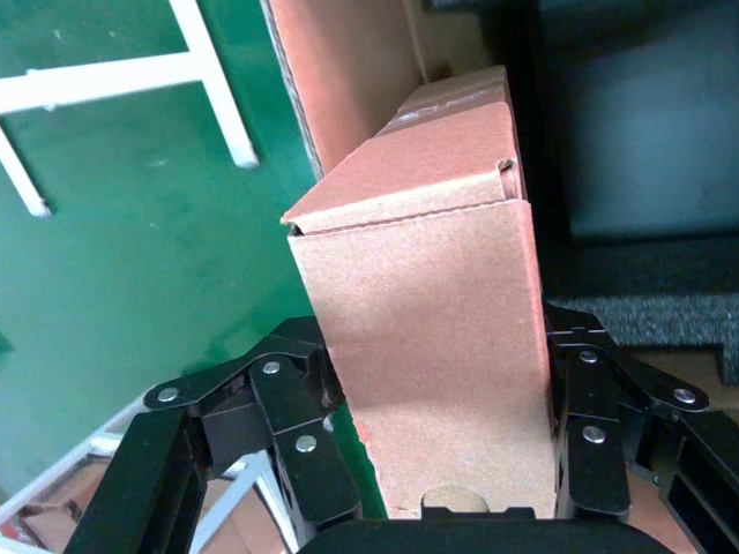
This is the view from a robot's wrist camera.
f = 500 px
Question: At what distance from the camera does the surface at x=614, y=53 appear?
Answer: It's 350 mm away.

Question: Depth comparison between the surface at x=586, y=47 and the surface at x=208, y=421: which is farther?
Answer: The surface at x=586, y=47 is more distant.

Question: How far is the surface at x=280, y=352 from me, looking through this camera?
Answer: Its depth is about 133 mm.

Question: What's the z-distance of the surface at x=562, y=39 from the camera?
Answer: About 359 mm.

Question: Find which of the surface at x=610, y=47 and the surface at x=581, y=448 lies farther from the camera.
Answer: The more distant is the surface at x=610, y=47.

Question: Kindly provide the distance between the surface at x=280, y=352 and the surface at x=208, y=421.
Answer: roughly 26 mm

